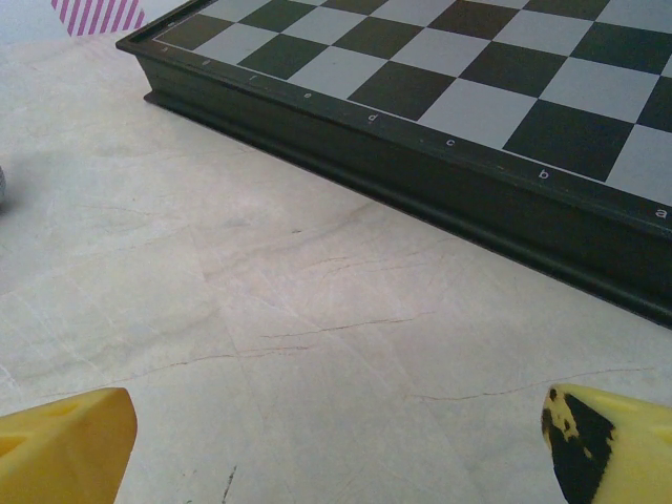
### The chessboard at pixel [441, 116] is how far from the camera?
18.7 centimetres

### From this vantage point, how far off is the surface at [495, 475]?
13.6 centimetres

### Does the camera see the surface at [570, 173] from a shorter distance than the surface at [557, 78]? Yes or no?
Yes

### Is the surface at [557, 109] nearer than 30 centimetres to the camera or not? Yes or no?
Yes

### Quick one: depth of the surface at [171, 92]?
28.2 centimetres

